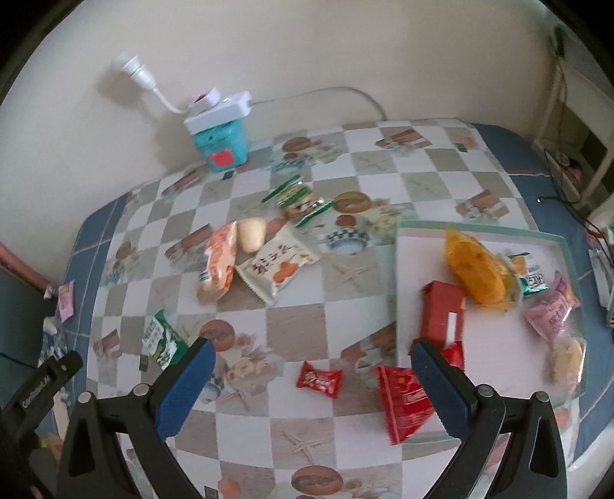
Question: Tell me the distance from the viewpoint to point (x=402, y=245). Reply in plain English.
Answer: Point (x=402, y=245) has a depth from the camera of 10.4 in.

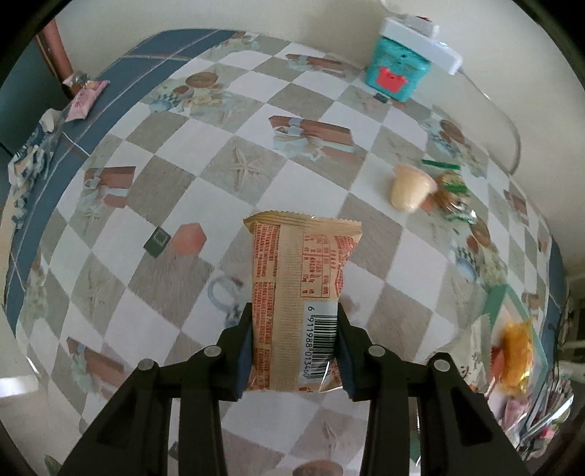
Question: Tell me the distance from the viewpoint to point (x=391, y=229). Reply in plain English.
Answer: Point (x=391, y=229) has a depth from the camera of 7.9 in.

